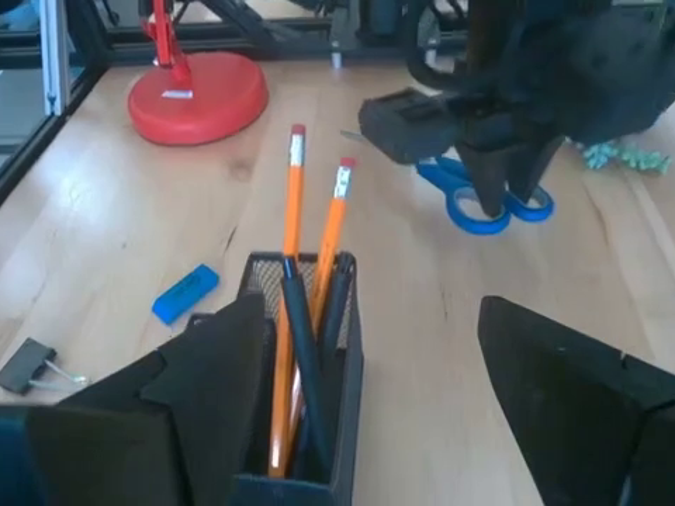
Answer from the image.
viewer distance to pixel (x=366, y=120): 26.7 cm.
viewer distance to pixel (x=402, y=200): 38.3 cm.
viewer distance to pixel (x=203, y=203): 39.6 cm.
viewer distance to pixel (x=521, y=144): 26.9 cm.
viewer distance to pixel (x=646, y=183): 37.7 cm.
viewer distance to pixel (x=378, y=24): 50.9 cm.
